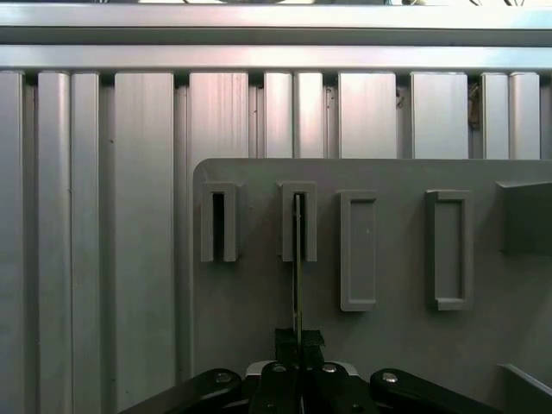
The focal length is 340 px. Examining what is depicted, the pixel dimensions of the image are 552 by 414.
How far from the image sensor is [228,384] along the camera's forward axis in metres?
0.10

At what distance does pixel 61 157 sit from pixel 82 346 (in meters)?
0.10

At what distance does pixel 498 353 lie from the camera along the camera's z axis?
17.7 cm

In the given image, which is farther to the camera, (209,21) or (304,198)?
(209,21)

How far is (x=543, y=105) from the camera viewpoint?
188mm

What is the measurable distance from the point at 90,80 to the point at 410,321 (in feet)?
0.69

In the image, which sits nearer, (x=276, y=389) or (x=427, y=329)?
(x=276, y=389)

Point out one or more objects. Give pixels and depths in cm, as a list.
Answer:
- ram (297,276): 15.7 cm
- block (286,227): 15.8 cm
- ribbed aluminium table (104,216): 18.1 cm

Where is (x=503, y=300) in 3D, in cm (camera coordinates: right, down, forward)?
(12.0, 4.6, 17.7)

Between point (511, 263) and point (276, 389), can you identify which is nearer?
point (276, 389)

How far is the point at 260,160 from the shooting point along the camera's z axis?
0.17 m

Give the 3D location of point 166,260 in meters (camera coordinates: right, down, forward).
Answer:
(-0.057, 0.026, 0.180)

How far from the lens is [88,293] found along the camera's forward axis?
7.05 inches

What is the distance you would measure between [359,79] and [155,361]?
0.607 feet

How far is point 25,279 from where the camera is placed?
0.584 ft

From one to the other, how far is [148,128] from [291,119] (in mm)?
76

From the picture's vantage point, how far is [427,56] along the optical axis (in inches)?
7.23

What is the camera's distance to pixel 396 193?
17.5 cm
